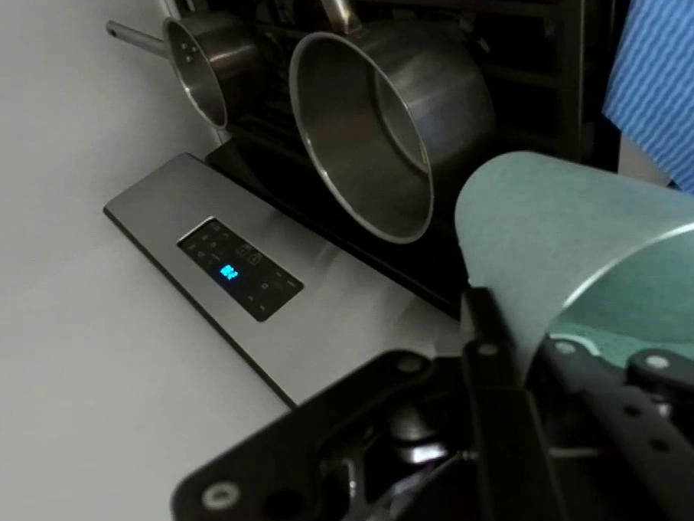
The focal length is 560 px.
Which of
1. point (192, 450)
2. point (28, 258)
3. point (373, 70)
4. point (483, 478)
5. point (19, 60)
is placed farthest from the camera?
point (28, 258)

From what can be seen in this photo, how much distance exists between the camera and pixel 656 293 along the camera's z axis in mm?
189

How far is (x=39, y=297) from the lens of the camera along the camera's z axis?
998 mm

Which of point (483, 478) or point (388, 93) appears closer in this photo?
point (483, 478)

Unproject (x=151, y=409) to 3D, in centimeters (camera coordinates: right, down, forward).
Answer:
(-24.8, 19.1, 74.3)

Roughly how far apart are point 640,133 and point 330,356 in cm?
36.9

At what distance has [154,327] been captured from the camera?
855 millimetres

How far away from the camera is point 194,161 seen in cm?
103.9

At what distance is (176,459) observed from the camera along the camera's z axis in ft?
2.21

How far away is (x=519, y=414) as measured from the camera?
9.4cm

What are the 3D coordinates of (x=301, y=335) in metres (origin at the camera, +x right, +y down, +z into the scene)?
(-0.050, 0.084, 0.640)

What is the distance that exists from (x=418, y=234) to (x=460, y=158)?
0.08 meters

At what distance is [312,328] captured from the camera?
642 millimetres

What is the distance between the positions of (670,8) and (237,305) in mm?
550

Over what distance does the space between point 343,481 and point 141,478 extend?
2.146ft

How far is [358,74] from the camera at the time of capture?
0.57 m

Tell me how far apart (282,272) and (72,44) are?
53.7cm

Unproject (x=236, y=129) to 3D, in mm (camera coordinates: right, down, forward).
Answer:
(-200, -240, 1046)

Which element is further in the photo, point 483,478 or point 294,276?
point 294,276

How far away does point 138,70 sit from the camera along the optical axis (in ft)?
3.28

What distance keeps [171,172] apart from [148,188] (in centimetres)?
4.8

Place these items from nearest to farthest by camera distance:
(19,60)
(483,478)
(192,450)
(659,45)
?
(483,478), (659,45), (192,450), (19,60)
